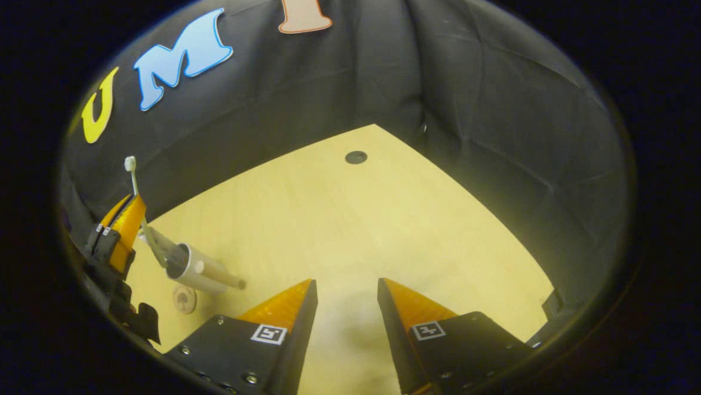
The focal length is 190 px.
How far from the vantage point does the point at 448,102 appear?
44.5 centimetres

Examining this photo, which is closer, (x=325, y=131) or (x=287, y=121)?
(x=287, y=121)

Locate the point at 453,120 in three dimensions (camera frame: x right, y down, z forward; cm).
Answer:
(31.0, -25.9, 46.4)

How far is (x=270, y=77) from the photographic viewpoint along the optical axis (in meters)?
0.392

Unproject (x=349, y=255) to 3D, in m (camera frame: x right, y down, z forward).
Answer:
(-0.001, 0.105, 0.289)

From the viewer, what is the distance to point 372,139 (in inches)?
20.88

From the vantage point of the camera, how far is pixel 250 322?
6.6 cm

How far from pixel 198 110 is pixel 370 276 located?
2.013ft

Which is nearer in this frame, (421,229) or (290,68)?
(421,229)

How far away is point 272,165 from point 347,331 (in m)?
0.499

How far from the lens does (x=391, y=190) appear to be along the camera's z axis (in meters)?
0.374

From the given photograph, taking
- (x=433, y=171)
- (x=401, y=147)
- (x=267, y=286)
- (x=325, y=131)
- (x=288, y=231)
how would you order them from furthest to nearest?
(x=325, y=131), (x=401, y=147), (x=433, y=171), (x=288, y=231), (x=267, y=286)

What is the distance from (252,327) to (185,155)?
0.609 metres

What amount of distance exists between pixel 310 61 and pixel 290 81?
96 mm

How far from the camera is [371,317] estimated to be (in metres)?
0.213

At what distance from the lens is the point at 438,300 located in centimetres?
20.9

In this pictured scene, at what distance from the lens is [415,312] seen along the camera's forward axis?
8.9cm

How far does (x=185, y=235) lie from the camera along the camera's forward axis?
13.79 inches

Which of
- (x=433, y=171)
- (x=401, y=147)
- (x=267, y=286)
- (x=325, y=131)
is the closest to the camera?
(x=267, y=286)

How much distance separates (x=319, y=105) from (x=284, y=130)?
140 mm

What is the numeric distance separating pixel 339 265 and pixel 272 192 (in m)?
0.261

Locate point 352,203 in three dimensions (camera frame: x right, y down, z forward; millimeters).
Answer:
(4, 12, 366)

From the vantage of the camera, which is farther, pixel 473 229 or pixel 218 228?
pixel 218 228
